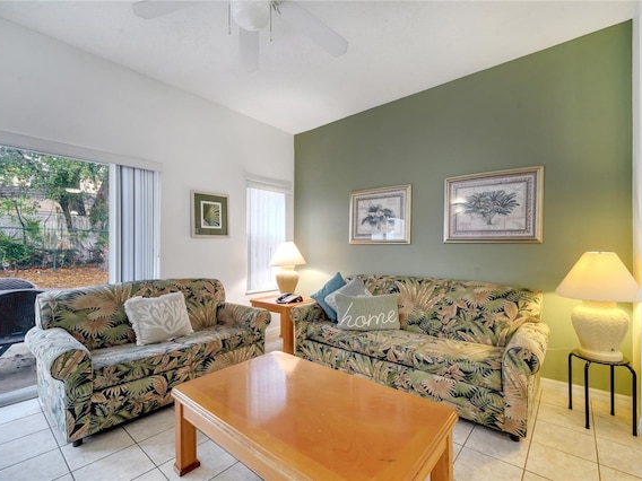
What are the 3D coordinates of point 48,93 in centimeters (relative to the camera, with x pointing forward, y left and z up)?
(246, 210, 114)

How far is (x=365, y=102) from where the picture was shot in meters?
3.43

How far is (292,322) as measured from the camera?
3085 millimetres

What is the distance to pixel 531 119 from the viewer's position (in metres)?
2.56

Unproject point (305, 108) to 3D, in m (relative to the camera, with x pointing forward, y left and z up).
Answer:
(3.61, 0.17, 1.53)

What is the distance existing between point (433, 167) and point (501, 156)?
2.00ft

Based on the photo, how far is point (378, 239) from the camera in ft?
11.5

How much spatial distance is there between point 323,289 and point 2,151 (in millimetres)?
2776

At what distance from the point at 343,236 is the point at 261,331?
1612 mm

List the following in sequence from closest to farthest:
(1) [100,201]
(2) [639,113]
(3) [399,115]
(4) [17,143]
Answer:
1. (2) [639,113]
2. (4) [17,143]
3. (1) [100,201]
4. (3) [399,115]

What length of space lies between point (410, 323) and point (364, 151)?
2.03 meters

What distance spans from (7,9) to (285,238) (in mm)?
3135

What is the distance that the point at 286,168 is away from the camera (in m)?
4.32

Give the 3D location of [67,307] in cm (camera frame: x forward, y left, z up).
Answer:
(225, 179, -48)

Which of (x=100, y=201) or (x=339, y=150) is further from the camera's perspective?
(x=339, y=150)

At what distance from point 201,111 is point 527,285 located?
3.60m

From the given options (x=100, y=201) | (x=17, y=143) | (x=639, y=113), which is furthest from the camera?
(x=100, y=201)

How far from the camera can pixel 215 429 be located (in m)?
1.37

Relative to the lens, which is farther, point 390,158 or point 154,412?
point 390,158

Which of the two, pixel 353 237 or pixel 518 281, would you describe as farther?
pixel 353 237

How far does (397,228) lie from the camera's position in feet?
11.0

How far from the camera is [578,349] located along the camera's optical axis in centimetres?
207

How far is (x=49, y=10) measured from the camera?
86.0 inches
